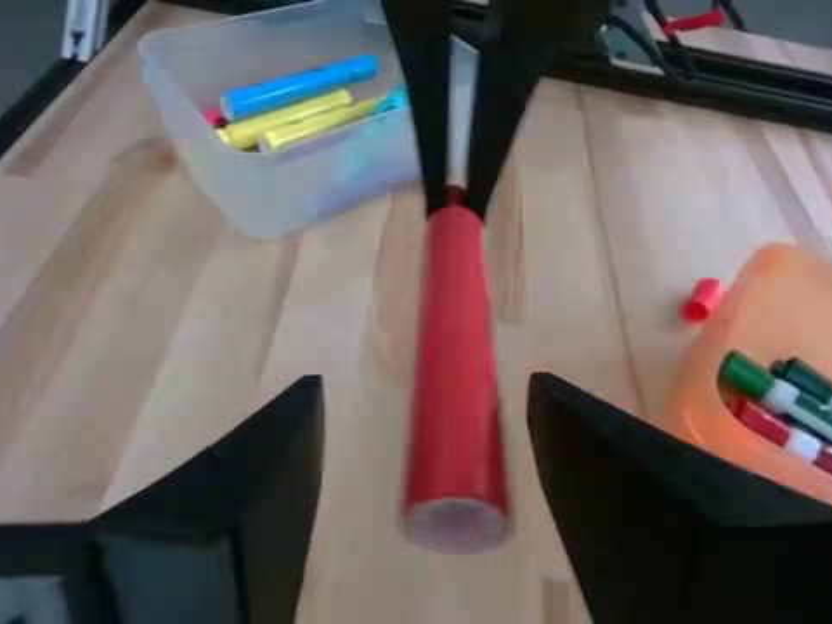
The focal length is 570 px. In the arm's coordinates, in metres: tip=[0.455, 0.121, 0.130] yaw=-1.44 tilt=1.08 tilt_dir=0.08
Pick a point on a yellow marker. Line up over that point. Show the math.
Yellow marker: pixel (250, 127)
Going straight down, the gripper lands at: (439, 406)
Error right in the image ~ -0.086 m
Error up in the image ~ 0.256 m
Image right, in the arm's axes = (cos(yaw), sin(yaw)) = (cos(-1.44), sin(-1.44)) = (0.130, -0.991)
Image up, in the arm's axes = (-sin(yaw), cos(yaw)) = (0.991, 0.130)
Move = error right * image right + error up * image up = -0.086 * (0.130, -0.991) + 0.256 * (0.991, 0.130) = (0.243, 0.119) m
Goal = tip + move = (0.455, 0.121) + (0.243, 0.119) = (0.698, 0.240) m
Distance to move = sqrt(0.243**2 + 0.119**2) = 0.271 m
Lined up before moving (within 0.02 m)? 0.271 >= 0.02, so no
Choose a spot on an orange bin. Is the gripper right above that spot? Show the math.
Orange bin: pixel (799, 311)
Going straight down, the gripper lands at: (439, 406)
Error right in the image ~ 0.210 m
Error up in the image ~ 0.130 m
Image right, in the arm's axes = (cos(yaw), sin(yaw)) = (cos(-1.44), sin(-1.44)) = (0.130, -0.991)
Image up, in the arm's axes = (-sin(yaw), cos(yaw)) = (0.991, 0.130)
Move = error right * image right + error up * image up = 0.210 * (0.130, -0.991) + 0.130 * (0.991, 0.130) = (0.156, -0.191) m
Goal = tip + move = (0.455, 0.121) + (0.156, -0.191) = (0.611, -0.070) m
Distance to move = sqrt(0.156**2 + (-0.191)**2) = 0.247 m
Lined up (within 0.02 m)? 0.247 >= 0.02, so no
